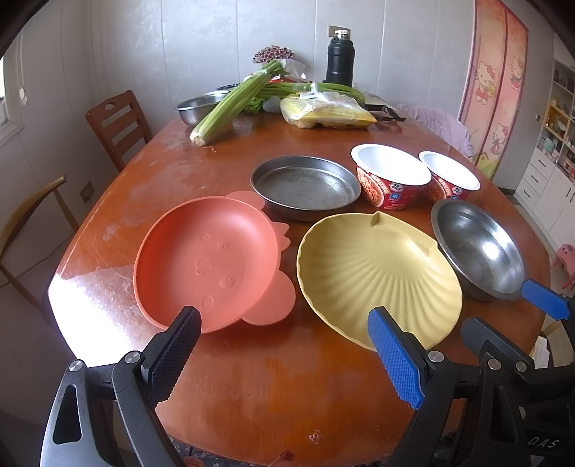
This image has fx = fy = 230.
Please give distance of the orange plate at x=205, y=258 from the steel pan at x=305, y=184.
A. 16.8 cm B. 35.9 cm
=> A
Please give distance of the yellow plate at x=375, y=274 from the spot at pixel x=260, y=92.
A. 230.8 cm B. 144.5 cm C. 90.5 cm D. 56.7 cm
=> D
Please give distance of the spot at pixel x=137, y=324 from the spot at pixel x=305, y=53.
A. 130.6 cm B. 190.7 cm
=> A
Please give distance of the spot at pixel x=142, y=142 from the spot at pixel x=322, y=154.
A. 122.5 cm B. 173.7 cm
=> A
Please give distance of the spot at pixel x=142, y=174 from the spot at pixel x=283, y=120.
A. 35.8 cm B. 75.9 cm
=> A
